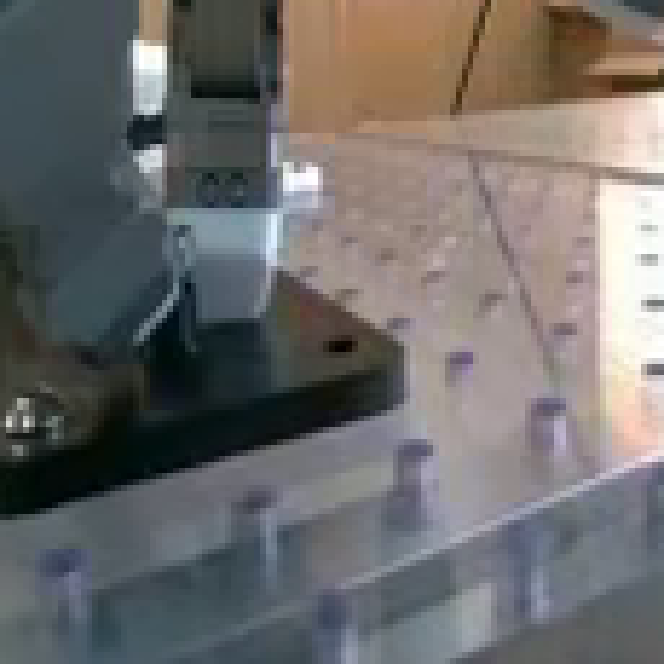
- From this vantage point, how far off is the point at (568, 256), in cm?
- 20.8 centimeters or so.
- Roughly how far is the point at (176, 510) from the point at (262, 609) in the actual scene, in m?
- roughly 0.024 meters
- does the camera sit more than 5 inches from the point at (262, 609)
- no
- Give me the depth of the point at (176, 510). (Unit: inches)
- About 4.3 inches.
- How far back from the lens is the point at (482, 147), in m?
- 0.444 meters, roughly.
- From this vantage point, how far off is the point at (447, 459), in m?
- Looks like 0.116 meters.
